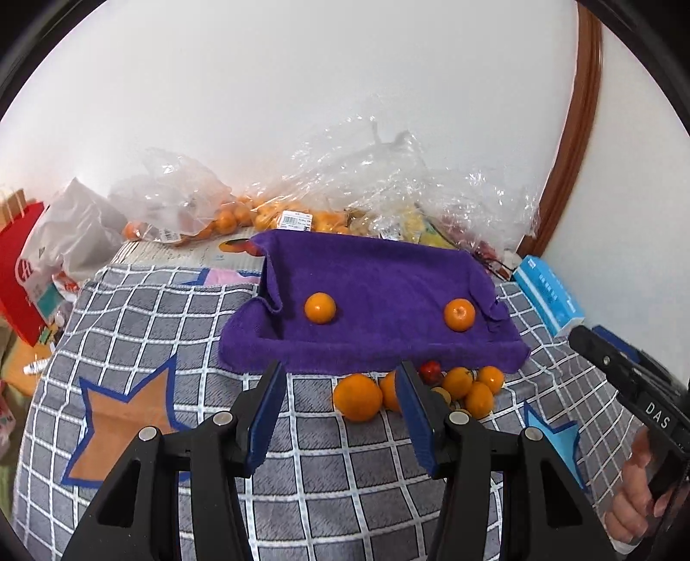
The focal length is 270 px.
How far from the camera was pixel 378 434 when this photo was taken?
0.215 meters

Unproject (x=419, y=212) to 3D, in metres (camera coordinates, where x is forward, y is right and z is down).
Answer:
(0.436, 0.139, -0.154)

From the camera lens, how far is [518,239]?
62.8cm

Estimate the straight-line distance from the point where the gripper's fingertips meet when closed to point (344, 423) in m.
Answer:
0.115

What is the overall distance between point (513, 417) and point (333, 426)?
21.2cm

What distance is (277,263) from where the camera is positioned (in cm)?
34.9

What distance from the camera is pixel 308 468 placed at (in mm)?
181

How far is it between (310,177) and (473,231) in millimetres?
297

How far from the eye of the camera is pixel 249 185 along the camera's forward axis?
438mm

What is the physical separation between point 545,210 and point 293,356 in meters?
0.740

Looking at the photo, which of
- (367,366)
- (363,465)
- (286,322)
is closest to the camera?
(363,465)

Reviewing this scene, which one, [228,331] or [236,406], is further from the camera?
[228,331]

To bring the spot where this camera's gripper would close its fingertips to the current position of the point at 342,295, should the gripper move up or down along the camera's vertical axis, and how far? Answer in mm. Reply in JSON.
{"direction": "up", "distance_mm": 41}

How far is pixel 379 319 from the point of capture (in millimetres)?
320

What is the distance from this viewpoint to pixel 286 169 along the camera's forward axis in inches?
15.31

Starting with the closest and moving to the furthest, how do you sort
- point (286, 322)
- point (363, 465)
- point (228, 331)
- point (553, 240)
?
point (363, 465) < point (228, 331) < point (286, 322) < point (553, 240)

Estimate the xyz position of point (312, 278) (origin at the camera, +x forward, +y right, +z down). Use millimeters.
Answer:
(355, -38, -28)

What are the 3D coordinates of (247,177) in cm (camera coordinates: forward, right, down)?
(43.6, -17.3, -22.8)

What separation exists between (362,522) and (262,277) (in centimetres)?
26.5

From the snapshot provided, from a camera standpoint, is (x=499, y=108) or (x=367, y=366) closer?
(x=367, y=366)

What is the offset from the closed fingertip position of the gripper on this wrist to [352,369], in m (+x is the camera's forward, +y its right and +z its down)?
(0.122, 0.011, 0.033)

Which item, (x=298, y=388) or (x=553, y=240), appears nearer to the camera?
(x=298, y=388)

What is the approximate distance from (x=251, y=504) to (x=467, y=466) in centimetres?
17.4

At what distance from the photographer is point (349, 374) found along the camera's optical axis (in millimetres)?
255

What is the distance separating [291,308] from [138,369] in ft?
0.625

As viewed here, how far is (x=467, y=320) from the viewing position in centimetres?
31.0

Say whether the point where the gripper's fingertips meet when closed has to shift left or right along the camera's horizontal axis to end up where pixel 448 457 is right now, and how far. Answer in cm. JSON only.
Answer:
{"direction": "right", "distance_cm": 3.2}
